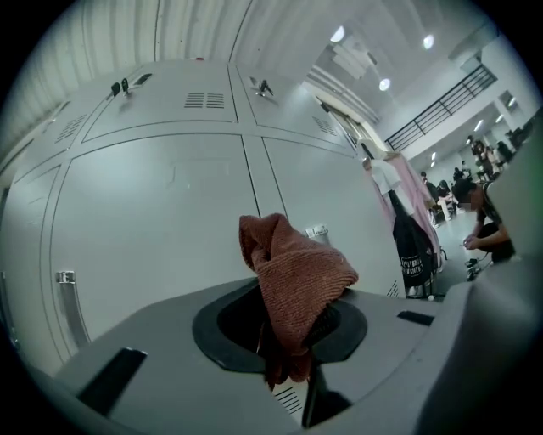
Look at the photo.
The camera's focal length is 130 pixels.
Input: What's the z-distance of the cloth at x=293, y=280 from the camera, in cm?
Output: 6.9 cm
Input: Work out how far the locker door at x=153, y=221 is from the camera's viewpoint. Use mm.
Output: 87 mm
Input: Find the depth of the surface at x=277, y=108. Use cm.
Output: 22.8 cm
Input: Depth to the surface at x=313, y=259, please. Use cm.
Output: 7.3 cm
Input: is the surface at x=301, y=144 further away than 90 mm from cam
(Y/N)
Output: Y
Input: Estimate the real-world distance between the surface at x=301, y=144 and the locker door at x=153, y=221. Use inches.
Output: 9.2 in
